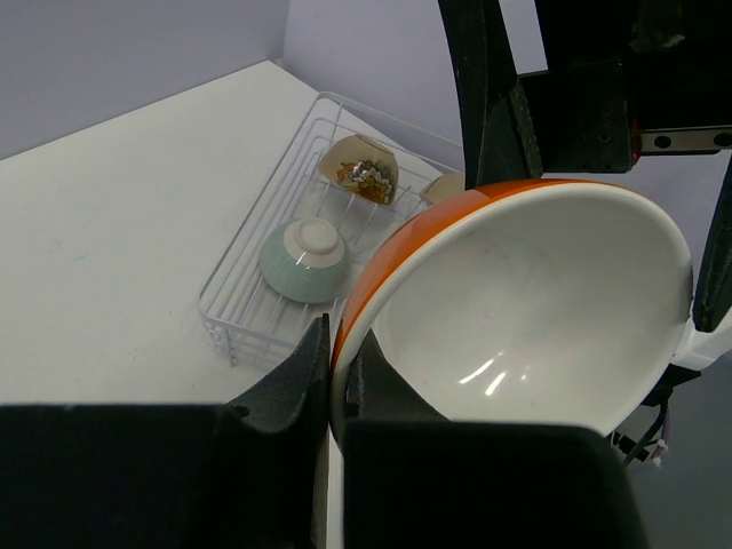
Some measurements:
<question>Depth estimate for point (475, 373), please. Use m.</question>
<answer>0.175 m</answer>
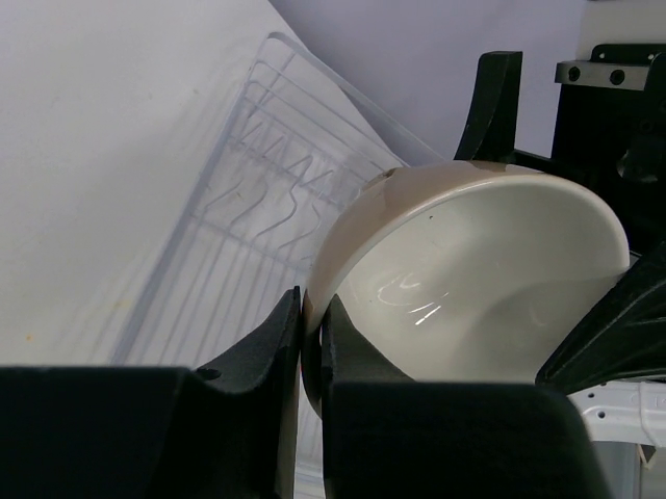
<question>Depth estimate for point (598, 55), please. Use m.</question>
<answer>0.175 m</answer>
